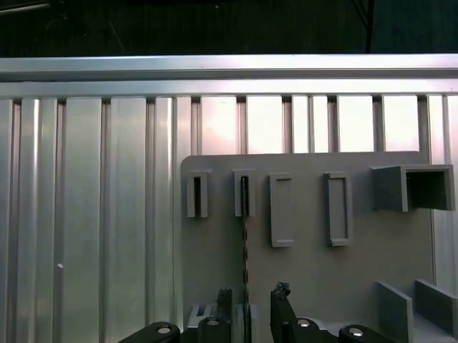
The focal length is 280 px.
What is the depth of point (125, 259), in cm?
24.0
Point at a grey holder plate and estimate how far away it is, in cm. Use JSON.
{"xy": [318, 237], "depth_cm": 23.4}
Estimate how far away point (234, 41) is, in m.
1.06
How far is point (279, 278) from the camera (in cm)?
23.2
